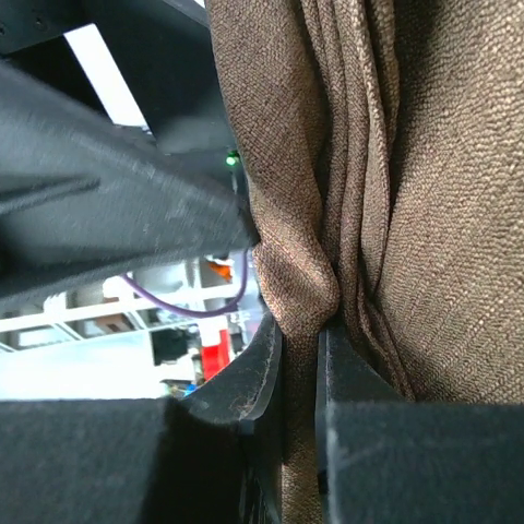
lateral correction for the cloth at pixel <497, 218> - right
